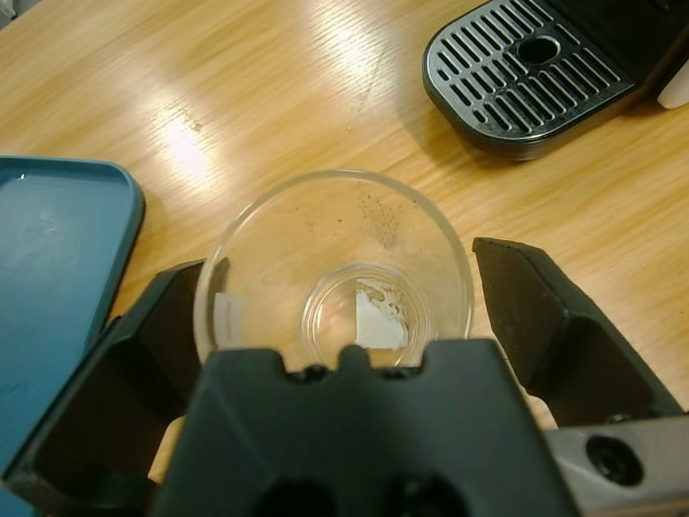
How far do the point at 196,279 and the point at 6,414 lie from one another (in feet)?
0.642

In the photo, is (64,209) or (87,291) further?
(64,209)

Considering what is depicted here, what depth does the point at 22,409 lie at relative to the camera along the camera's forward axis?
0.591ft

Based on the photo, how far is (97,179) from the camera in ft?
0.699

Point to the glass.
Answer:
(334,260)

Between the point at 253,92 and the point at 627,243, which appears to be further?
the point at 253,92

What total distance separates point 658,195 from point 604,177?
0.025m

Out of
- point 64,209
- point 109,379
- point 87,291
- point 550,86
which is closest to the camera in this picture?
point 109,379

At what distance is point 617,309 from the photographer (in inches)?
5.61

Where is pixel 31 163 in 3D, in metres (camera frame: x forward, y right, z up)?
(0.221, -0.227, 0.083)

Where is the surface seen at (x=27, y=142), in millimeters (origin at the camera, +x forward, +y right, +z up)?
(241, -253, 107)

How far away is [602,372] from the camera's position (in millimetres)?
67

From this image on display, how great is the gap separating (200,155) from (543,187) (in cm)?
20.2

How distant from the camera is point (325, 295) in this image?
0.546ft

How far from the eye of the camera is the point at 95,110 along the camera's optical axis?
0.771ft

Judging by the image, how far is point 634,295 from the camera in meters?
0.143

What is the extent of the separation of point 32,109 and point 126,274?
0.192 metres

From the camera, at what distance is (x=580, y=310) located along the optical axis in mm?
71
